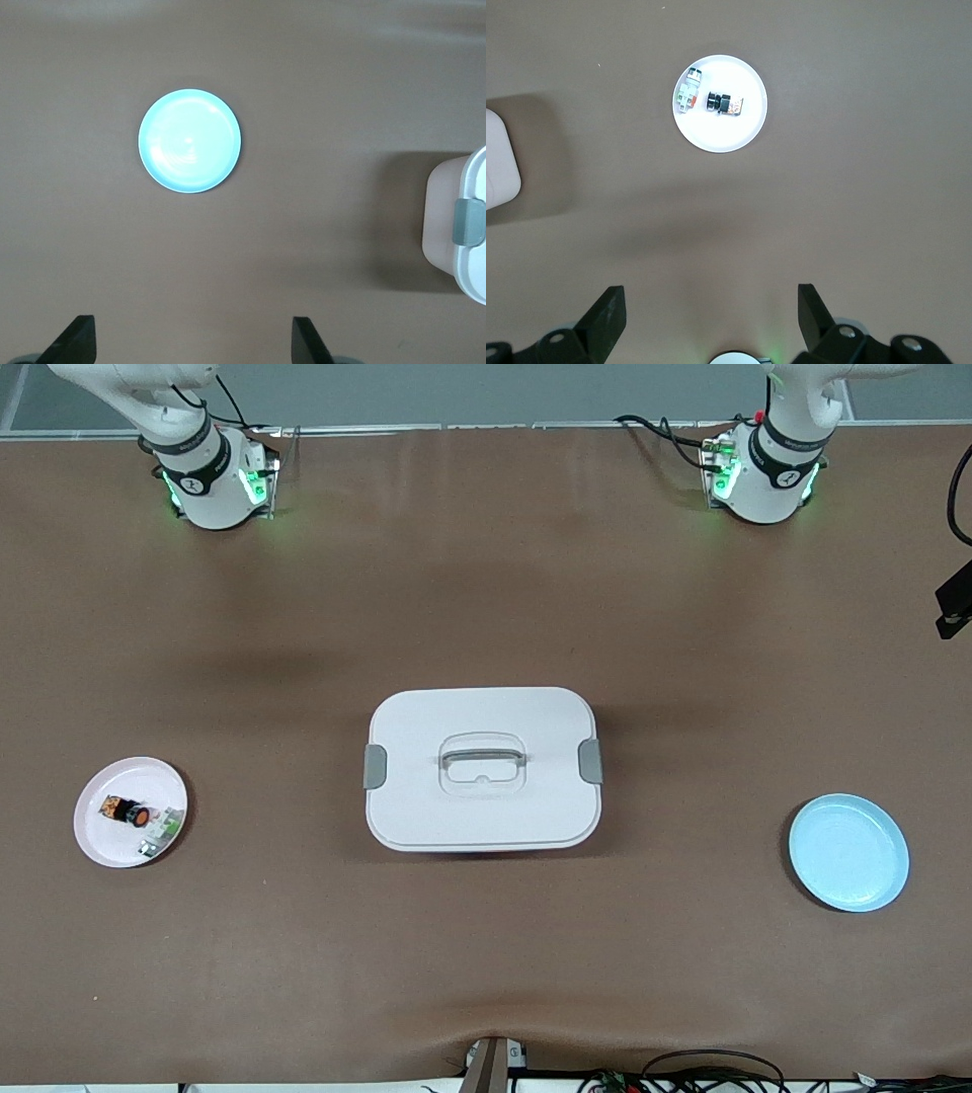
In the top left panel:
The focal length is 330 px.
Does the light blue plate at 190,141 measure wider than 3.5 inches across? Yes.
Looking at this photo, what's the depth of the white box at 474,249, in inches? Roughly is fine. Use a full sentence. The z-distance from the camera to the white box at 474,249 is 18 inches.
